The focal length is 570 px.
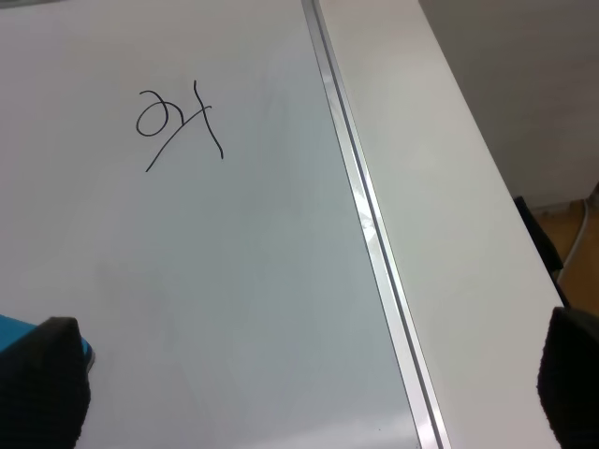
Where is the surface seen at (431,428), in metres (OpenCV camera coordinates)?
(0.086, 0.135, 0.380)

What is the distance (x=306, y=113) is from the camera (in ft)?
1.85

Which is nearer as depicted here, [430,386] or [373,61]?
[430,386]

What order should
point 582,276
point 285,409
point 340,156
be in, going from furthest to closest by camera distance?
point 582,276
point 340,156
point 285,409

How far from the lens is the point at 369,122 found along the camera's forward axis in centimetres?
55.7

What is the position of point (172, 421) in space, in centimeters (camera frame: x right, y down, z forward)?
(-8.6, 13.0, 38.2)

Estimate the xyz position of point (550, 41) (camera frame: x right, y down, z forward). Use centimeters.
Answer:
(38.7, -28.6, 89.5)

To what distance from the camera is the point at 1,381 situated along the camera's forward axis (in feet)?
0.30

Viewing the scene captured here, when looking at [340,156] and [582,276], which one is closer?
[340,156]

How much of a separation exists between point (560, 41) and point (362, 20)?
1.352 feet

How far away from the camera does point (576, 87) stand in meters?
0.99

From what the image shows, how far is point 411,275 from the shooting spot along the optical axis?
0.45m

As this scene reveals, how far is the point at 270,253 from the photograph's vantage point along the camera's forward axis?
0.46 metres

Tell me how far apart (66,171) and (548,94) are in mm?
825

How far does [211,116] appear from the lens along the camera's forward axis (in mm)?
561

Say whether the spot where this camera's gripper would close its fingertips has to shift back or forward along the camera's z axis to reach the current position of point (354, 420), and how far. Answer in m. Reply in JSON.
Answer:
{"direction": "forward", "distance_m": 0.262}

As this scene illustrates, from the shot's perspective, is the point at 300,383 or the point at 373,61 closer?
the point at 300,383

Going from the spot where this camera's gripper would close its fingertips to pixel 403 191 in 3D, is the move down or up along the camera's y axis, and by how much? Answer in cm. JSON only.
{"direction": "up", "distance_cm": 6.0}

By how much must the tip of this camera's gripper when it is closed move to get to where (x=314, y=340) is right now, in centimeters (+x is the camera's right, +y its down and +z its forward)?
(0.7, 5.5, 29.7)

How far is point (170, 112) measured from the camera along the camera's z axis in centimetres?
56.4

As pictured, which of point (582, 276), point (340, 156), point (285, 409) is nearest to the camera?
point (285, 409)

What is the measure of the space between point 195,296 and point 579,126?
3.049ft

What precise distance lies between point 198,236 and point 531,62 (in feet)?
2.31

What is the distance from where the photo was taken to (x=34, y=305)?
434 mm

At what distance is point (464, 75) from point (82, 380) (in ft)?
3.03

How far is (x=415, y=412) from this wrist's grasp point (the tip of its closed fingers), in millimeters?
293

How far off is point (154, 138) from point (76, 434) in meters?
0.45
